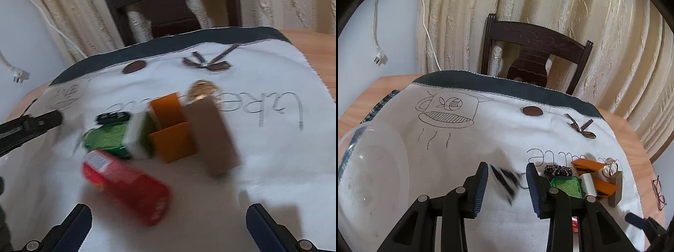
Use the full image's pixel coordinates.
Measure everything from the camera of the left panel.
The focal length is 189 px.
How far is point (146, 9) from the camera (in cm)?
45.9
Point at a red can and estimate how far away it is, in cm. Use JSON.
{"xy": [126, 183], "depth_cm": 13.1}
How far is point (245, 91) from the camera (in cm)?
19.4
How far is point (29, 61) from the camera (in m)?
0.59
